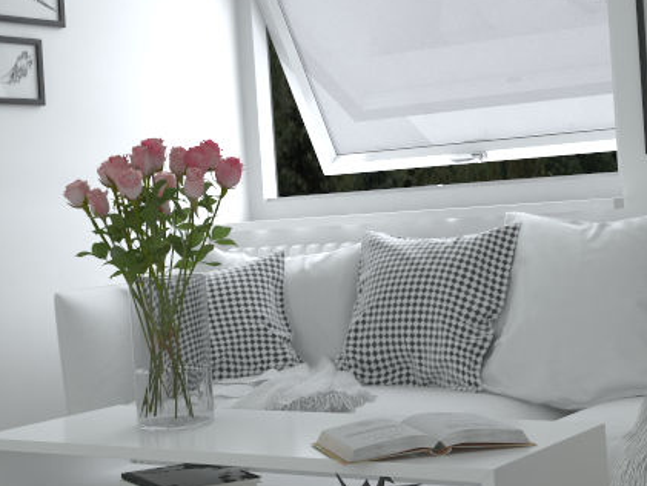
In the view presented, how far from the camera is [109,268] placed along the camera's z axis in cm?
418

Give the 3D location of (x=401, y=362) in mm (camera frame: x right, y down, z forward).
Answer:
(210, 320, 3675)

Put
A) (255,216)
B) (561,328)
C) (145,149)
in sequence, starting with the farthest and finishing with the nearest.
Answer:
(255,216) → (561,328) → (145,149)

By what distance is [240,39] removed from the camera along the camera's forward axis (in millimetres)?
4766

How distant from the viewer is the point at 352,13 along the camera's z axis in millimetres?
4640

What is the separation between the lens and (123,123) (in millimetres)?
4258

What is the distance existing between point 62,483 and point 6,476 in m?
0.15

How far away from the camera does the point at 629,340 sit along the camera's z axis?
10.7 ft

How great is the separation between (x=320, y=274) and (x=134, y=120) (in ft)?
2.74

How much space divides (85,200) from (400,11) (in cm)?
201

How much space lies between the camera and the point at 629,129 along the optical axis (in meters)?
3.85

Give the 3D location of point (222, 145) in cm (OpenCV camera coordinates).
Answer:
(-35, -34, 467)

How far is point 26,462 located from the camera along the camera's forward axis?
9.60 feet

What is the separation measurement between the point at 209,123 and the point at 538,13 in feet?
3.78

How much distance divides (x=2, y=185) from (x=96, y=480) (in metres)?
1.15

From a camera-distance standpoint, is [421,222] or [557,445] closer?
[557,445]

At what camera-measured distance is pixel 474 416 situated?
2506 millimetres

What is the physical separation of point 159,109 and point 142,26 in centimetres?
27

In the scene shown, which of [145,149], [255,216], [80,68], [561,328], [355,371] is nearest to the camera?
[145,149]

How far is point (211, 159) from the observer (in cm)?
285

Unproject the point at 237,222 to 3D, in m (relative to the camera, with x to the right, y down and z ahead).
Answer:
(-0.30, -0.07, 4.72)

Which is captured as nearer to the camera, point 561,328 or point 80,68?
point 561,328

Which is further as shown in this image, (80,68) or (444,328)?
(80,68)
